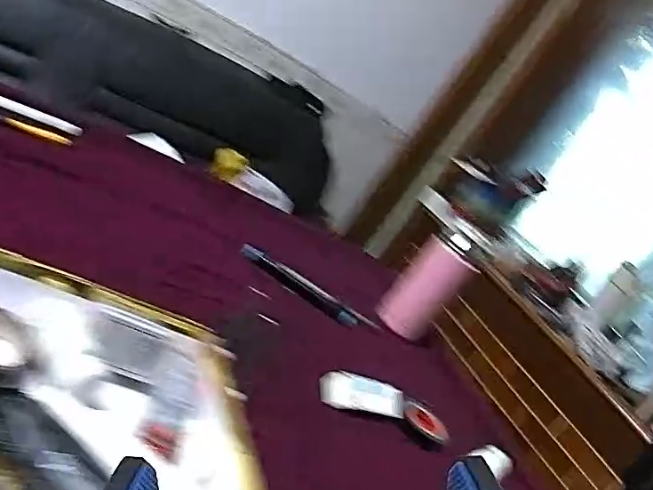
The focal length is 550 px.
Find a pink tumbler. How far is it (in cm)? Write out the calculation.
Location: (435, 275)
Edge pixels: (402, 273), (443, 307)
Size in the image = sqrt((443 - 402)**2 + (307 - 273)**2) = 53 px
True size ~ 7.2 cm
Distance from the camera = focal length * true size / size in the image = 550 * 7.2 / 53 = 74.7 cm
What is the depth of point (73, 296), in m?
0.303
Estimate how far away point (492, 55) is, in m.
1.559
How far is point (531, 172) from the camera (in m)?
1.363
